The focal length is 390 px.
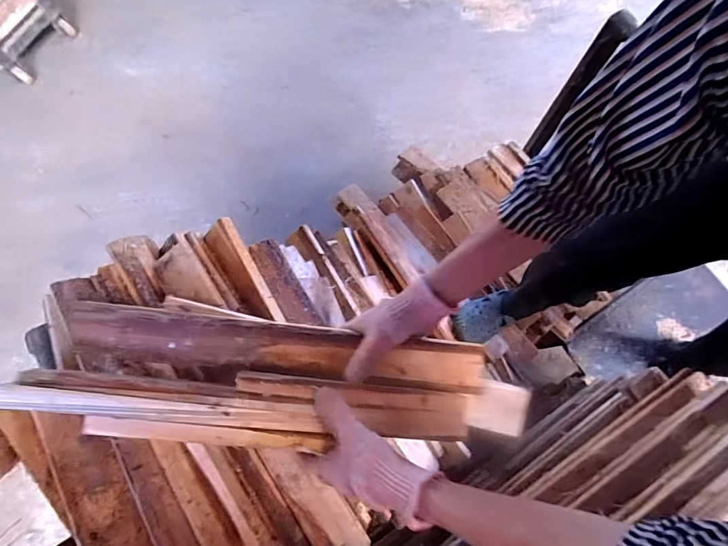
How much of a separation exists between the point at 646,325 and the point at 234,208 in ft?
5.976

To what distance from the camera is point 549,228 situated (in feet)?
1.277

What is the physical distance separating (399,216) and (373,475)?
740mm

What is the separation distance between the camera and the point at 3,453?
484 millimetres

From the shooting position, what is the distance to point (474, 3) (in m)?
2.339

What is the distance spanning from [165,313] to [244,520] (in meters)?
0.266

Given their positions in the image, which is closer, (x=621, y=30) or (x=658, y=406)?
(x=658, y=406)

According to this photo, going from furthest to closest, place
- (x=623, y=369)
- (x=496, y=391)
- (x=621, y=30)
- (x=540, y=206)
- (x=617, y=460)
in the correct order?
(x=623, y=369)
(x=621, y=30)
(x=617, y=460)
(x=496, y=391)
(x=540, y=206)

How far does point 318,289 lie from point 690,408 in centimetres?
66.2

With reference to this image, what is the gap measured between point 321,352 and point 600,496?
50.1 cm

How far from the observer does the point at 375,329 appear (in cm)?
45.7

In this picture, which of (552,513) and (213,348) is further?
(213,348)

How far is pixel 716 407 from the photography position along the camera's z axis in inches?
25.18

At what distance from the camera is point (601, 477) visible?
25.46 inches

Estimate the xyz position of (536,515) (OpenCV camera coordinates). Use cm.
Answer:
(14.4, 20.1, 32.8)

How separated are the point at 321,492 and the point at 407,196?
79.4 centimetres

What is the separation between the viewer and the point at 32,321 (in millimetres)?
2133

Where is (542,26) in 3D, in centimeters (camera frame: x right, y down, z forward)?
(102.8, -141.4, 226.8)

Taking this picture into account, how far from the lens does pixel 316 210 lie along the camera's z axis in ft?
6.896

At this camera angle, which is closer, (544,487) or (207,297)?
(207,297)

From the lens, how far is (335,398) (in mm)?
437

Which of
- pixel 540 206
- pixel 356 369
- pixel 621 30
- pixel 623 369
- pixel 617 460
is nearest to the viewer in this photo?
pixel 540 206

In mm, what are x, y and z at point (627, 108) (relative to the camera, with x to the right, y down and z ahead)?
(187, -116, 280)
